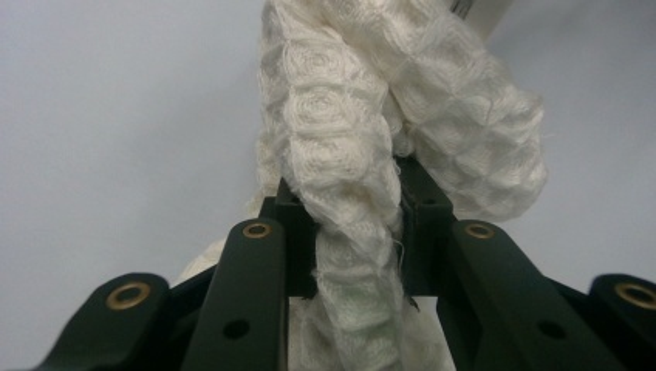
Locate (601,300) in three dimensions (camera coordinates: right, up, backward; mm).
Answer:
(50, -21, -61)

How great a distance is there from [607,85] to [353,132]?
180 millimetres

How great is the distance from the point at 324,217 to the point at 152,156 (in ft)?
0.349

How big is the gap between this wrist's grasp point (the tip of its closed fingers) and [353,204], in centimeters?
3.5

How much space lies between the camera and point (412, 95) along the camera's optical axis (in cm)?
9.1

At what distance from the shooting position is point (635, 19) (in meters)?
0.199

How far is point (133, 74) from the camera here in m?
0.164

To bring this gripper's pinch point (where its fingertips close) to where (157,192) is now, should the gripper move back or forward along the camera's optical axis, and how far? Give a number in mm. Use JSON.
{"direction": "forward", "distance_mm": 30}

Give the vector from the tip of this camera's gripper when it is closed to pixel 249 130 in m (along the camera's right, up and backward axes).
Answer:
(-0.046, 0.033, -0.043)

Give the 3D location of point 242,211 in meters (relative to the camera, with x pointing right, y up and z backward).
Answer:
(-0.037, -0.011, -0.143)

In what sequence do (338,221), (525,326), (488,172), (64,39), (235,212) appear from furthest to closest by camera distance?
(64,39)
(235,212)
(488,172)
(338,221)
(525,326)

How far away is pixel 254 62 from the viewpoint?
17.1 centimetres

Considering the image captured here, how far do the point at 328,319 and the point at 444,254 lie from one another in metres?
0.033

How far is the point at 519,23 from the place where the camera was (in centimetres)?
19.2

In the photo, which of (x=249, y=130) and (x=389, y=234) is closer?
(x=389, y=234)

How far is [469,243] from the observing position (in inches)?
2.86

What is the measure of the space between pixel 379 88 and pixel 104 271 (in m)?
0.126

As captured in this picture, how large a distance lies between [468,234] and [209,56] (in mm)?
153

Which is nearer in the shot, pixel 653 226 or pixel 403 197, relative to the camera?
pixel 403 197

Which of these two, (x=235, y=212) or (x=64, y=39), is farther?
(x=64, y=39)

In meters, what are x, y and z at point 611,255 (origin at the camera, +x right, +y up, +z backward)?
(0.124, -0.031, -0.145)

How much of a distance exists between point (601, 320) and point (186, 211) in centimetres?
13.7

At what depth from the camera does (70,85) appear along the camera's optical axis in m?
0.160

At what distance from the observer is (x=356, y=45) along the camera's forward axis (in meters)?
0.093

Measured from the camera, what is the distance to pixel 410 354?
8.9 cm

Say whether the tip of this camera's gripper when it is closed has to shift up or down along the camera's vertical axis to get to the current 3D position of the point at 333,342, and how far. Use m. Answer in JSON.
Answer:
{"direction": "down", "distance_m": 0.034}

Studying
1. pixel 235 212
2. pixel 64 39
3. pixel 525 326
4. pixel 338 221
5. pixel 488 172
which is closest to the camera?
pixel 525 326
